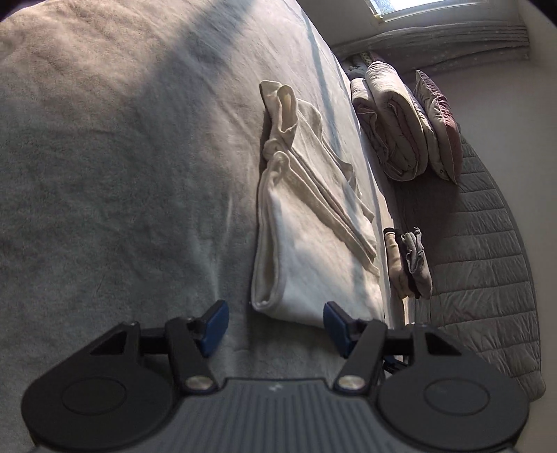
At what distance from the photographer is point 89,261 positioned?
0.092 meters

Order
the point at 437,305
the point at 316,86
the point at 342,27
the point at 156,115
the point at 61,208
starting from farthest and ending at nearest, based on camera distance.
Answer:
1. the point at 342,27
2. the point at 437,305
3. the point at 316,86
4. the point at 156,115
5. the point at 61,208

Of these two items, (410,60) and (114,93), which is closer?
(114,93)

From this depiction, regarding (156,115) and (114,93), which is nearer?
(114,93)

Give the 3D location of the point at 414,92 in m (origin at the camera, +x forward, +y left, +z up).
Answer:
(1.216, -0.852, 0.927)

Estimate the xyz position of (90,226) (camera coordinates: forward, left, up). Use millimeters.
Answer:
(95, 83, 8)

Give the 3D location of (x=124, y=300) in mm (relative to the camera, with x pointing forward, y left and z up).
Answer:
(104, 69, -26)

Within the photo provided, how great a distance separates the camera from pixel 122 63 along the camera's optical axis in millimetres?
115

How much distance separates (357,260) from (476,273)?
90.0 cm

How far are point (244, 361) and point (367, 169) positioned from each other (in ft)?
2.471

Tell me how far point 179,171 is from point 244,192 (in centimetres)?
6.5

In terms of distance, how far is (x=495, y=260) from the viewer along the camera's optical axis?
87.5 centimetres

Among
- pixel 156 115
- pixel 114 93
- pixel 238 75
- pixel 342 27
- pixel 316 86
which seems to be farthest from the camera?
pixel 342 27

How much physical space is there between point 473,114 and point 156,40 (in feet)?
7.286

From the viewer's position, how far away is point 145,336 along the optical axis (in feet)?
0.278

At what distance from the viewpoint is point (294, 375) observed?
0.195 metres

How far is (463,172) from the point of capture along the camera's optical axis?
46.52 inches

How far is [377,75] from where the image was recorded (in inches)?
40.98

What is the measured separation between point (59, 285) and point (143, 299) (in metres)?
0.044

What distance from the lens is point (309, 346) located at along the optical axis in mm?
227

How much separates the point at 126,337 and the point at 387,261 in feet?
2.435

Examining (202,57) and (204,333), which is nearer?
(204,333)

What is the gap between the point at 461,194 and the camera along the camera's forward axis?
3.672 feet
